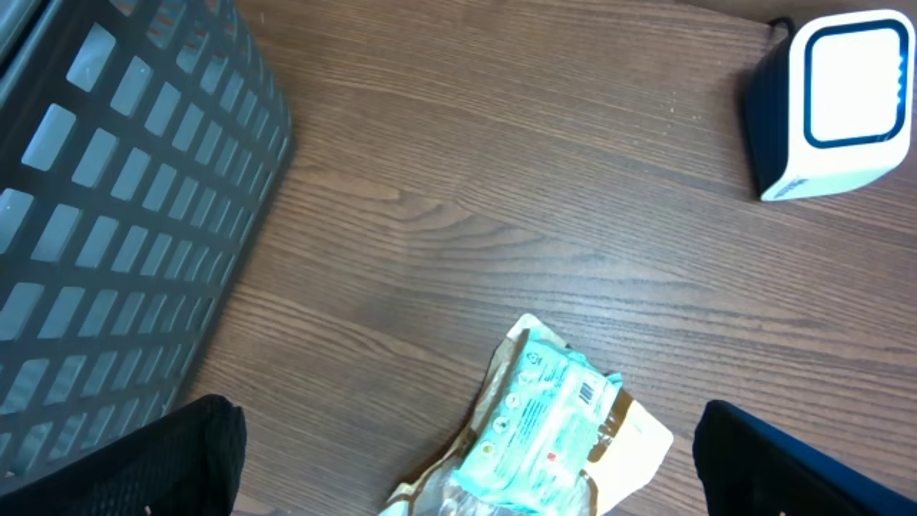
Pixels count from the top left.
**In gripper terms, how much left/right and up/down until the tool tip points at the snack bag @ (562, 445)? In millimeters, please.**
right 73mm, then down 195mm

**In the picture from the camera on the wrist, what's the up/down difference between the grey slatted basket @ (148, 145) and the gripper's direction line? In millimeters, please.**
up 22mm

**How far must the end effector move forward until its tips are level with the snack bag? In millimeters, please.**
171mm

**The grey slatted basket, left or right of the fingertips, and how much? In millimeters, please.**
left 157mm

